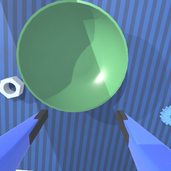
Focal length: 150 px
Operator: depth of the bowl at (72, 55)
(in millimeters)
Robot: 246 mm
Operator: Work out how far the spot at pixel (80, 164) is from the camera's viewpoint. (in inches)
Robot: 12.2 in
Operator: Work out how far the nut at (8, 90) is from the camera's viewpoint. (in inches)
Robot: 10.1 in
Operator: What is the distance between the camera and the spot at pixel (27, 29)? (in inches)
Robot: 7.9 in
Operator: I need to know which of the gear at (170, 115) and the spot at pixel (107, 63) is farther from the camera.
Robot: The gear at (170, 115)
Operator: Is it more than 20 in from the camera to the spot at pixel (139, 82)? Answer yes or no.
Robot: No
